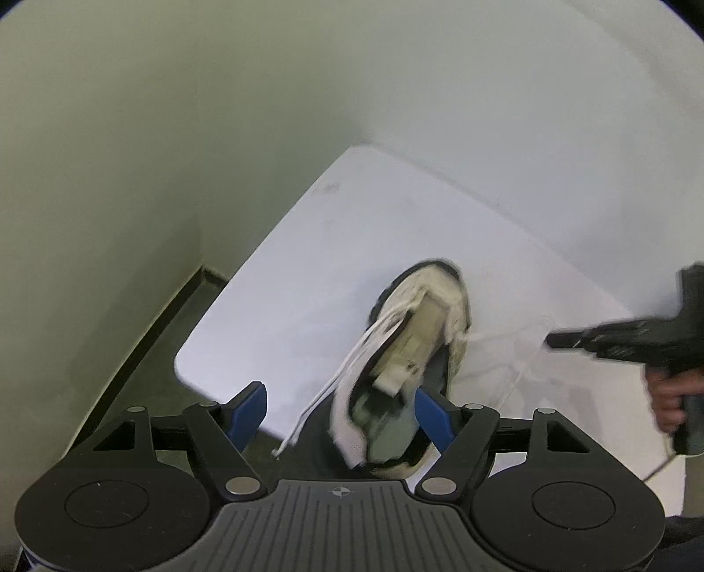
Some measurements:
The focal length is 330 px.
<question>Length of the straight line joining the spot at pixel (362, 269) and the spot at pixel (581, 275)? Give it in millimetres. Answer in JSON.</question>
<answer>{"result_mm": 466}</answer>
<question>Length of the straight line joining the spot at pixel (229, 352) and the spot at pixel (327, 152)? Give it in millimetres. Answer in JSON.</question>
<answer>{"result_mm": 442}</answer>
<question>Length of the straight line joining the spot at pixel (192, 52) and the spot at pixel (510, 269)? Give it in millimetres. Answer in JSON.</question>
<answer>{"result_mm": 714}</answer>
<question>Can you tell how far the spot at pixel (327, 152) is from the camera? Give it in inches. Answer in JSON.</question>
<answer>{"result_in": 22.7}</answer>
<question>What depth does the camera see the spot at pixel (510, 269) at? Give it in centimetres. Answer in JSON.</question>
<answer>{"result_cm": 47.5}</answer>
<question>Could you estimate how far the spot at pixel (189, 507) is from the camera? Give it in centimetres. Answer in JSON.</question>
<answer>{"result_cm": 4.9}</answer>
